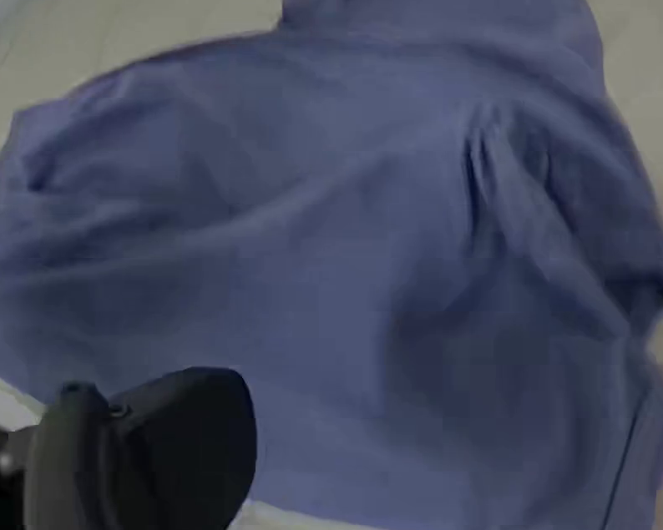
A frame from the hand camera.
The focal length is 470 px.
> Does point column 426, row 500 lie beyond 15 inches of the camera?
No.
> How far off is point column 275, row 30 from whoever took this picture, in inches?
13.1 inches.
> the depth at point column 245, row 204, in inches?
10.0 inches.
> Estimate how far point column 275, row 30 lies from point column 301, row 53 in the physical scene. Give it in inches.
1.9 inches.
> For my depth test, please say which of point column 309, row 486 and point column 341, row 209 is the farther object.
Point column 341, row 209.
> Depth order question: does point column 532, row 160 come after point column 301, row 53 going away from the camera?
No.
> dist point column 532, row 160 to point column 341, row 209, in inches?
3.9 inches.
